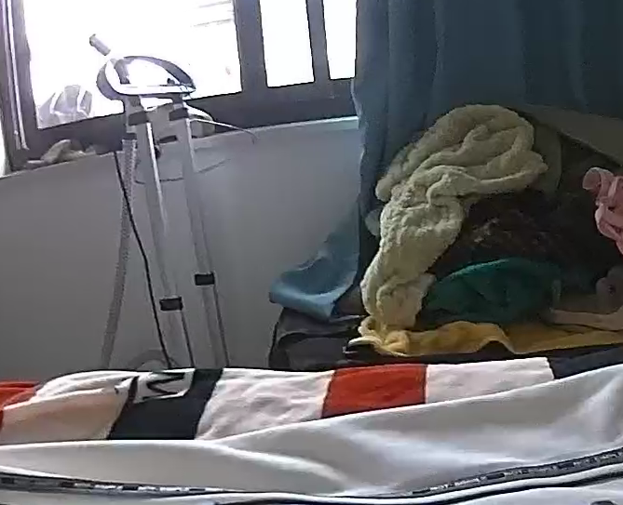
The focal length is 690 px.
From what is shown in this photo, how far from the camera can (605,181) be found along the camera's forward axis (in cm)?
129.0

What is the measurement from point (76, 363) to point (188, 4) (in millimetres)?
1045

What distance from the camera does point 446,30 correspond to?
158.2 centimetres

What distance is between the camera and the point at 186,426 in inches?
24.72

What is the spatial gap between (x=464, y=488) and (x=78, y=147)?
5.563 ft

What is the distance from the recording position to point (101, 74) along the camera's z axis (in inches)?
55.83

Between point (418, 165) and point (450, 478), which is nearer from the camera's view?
point (450, 478)

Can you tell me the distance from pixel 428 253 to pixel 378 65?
0.527 meters

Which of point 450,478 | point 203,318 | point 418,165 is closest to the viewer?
point 450,478

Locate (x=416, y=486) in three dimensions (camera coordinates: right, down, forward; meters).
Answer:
(0.076, 0.172, 0.486)

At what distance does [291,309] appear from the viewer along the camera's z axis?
61.21 inches

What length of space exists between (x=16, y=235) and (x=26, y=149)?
268mm

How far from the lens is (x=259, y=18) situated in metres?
1.841

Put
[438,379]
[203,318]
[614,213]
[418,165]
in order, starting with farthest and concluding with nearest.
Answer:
[203,318] → [418,165] → [614,213] → [438,379]

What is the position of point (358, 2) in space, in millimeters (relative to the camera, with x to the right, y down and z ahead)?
(98, -603, 1593)

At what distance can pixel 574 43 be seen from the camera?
155.9 cm

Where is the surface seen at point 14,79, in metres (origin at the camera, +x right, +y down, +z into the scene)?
(-0.885, -0.530, 1.890)

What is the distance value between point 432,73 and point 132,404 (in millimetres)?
1196

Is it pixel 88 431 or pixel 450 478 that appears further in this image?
pixel 88 431

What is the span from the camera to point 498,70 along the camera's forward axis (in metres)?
1.591

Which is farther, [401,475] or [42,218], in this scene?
[42,218]

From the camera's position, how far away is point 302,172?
1745 mm

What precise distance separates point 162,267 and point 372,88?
0.641 m
